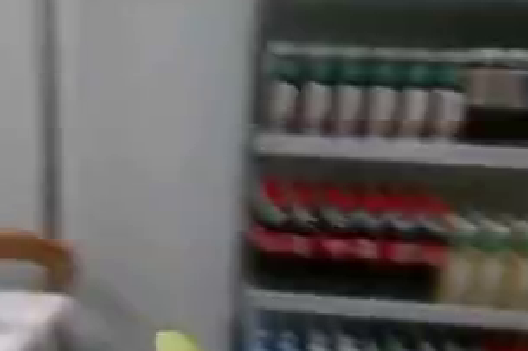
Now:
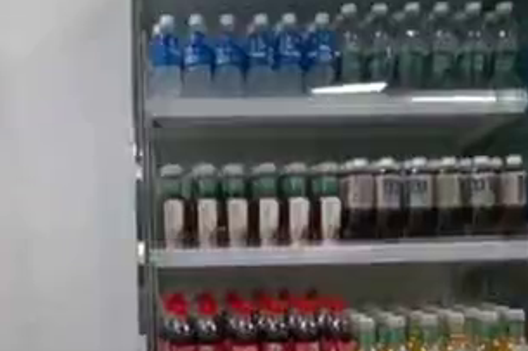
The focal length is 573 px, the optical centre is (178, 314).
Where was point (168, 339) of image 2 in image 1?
[262, 225]
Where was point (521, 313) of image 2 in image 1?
out of view
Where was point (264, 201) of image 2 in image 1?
[379, 90]
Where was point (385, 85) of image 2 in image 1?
out of view
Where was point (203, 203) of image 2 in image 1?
[313, 87]
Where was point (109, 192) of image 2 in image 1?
[216, 62]
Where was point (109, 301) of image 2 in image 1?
[206, 177]
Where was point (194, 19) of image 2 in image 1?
out of view
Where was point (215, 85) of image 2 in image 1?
out of view
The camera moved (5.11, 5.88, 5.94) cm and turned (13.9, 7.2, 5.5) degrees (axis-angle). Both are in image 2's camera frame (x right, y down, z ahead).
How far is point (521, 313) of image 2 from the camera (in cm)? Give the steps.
Same point in image 1: out of view, so can't triangulate
Depth by eye: about 133.5 cm
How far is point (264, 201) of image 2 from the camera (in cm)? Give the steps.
Same point in image 1: (379, 90)
Lens distortion: small
Corrected for the turn = (379, 90) rotated by (-13.9, -7.2, -5.5) degrees = (277, 231)
Parallax in y = 231 - 201 = 30 px
Pixels from centre = 231 - 314 = -83 px
Depth = (focal length * move down - pixels from centre * move ahead) / parallax = (573 * 5.88 - (-83) * 5.94) / 30 = (3369.24 - (-493.02)) / 30 = 3862.26 / 30 = 128.7 cm
